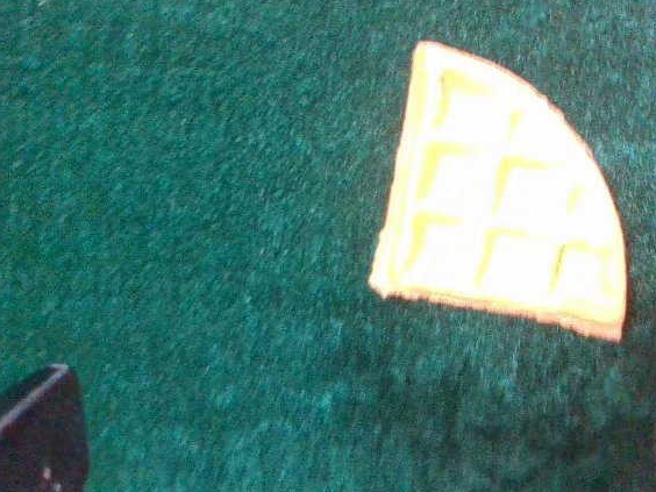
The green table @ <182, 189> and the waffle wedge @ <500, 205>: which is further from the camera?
the green table

